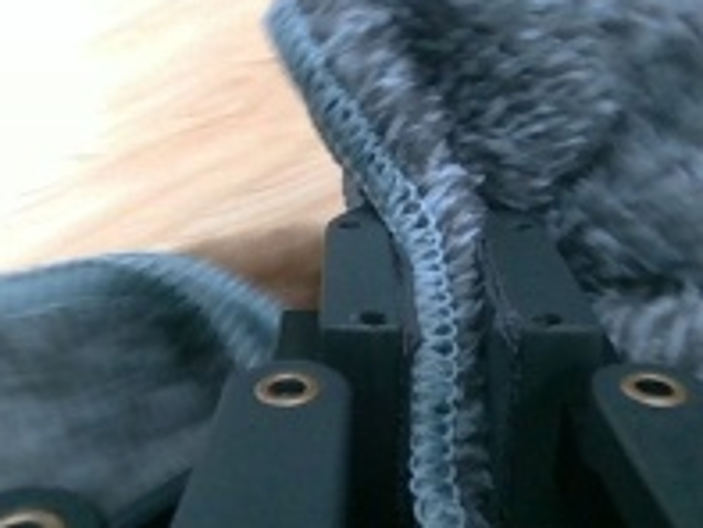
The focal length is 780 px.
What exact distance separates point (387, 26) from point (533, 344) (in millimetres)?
61

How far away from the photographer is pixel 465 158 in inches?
4.92

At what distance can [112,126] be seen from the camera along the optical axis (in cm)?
30.1

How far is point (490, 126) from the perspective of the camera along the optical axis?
0.128m

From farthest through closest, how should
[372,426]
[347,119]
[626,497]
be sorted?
[347,119], [372,426], [626,497]

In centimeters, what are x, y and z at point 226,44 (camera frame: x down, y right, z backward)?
(-9.5, -5.4, -33.9)

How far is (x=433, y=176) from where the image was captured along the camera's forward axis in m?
0.108

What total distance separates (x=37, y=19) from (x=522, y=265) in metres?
0.307

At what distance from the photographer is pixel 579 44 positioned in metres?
0.129

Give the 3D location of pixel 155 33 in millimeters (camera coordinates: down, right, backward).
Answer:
(-99, -85, -339)

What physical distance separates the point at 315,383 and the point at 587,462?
28 mm

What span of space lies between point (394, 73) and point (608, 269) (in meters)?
0.048

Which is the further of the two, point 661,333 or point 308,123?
point 308,123

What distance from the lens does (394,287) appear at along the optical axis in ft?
0.302

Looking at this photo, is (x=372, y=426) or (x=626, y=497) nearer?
(x=626, y=497)

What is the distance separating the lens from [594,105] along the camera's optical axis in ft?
0.431

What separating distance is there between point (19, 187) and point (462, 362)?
8.98 inches

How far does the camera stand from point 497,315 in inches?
3.44

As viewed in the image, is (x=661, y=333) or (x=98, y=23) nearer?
(x=661, y=333)

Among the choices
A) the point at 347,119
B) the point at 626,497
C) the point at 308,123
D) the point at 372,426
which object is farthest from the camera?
the point at 308,123

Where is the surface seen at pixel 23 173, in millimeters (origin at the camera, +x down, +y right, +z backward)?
(-33, -118, -282)

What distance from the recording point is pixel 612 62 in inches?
5.16
